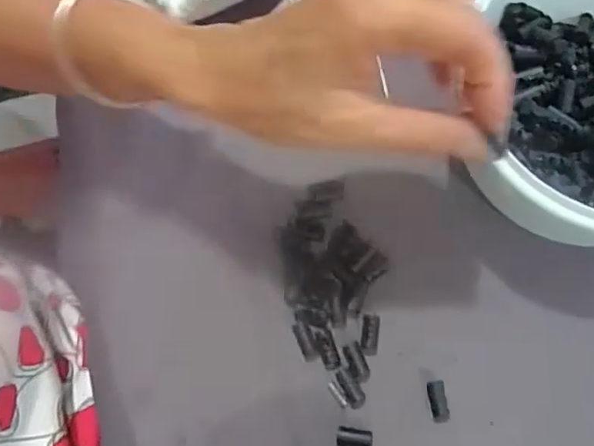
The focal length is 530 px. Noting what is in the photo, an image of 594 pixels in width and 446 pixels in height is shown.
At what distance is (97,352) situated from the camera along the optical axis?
0.32m

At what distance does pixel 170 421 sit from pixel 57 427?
0.210ft

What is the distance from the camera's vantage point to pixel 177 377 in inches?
12.20

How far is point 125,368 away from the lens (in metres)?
0.31

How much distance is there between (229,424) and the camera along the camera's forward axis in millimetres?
299

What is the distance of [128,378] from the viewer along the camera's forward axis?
312 mm

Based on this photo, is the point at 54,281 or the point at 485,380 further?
the point at 54,281

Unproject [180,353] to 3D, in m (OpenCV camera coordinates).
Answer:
(-0.064, 0.074, 0.315)

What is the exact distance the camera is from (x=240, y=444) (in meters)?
0.29

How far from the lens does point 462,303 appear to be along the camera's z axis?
29.7 cm

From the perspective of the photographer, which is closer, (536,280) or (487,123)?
(487,123)

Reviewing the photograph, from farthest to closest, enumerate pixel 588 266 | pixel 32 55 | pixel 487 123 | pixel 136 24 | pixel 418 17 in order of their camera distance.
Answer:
pixel 588 266 > pixel 32 55 > pixel 136 24 > pixel 487 123 > pixel 418 17

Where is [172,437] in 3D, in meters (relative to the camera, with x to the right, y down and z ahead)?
(-0.065, 0.115, 0.299)

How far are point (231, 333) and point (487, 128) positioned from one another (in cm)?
18.9

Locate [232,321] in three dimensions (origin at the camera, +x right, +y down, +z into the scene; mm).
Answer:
(-36, 57, 317)

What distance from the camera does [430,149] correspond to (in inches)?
8.25

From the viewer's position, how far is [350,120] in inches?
7.75

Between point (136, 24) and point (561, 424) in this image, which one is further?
point (561, 424)

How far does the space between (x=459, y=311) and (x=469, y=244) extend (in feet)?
0.13

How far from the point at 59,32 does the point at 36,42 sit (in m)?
0.01

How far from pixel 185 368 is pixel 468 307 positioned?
0.16 meters

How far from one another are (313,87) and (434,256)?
0.15 m

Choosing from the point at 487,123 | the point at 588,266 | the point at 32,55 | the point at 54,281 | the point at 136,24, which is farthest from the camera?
the point at 54,281
